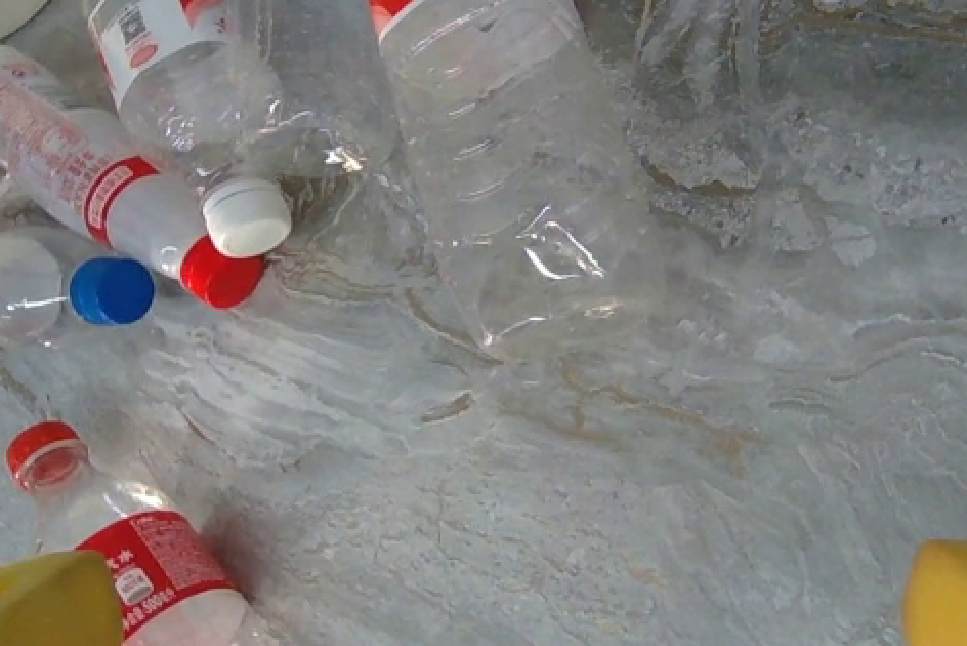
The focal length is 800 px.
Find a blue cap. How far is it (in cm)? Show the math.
Position in the image: (113, 292)
Edges: (112, 257), (112, 325)
Size in pixels = 325 - 257 = 68 px
Real size ≈ 2.9 cm
Distance from the camera = focal length * real size / size in pixels = 800 * 2.9 / 68 = 34.1 cm
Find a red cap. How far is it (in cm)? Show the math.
Position in the image: (218, 277)
Edges: (183, 261), (254, 288)
Size in pixels = sqrt((254 - 183)^2 + (288 - 261)^2) = 76 px
Real size ≈ 3.1 cm
Distance from the camera = focal length * real size / size in pixels = 800 * 3.1 / 76 = 32.6 cm
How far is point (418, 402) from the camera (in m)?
0.302
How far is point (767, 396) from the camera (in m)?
0.238
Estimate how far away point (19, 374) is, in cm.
44.0
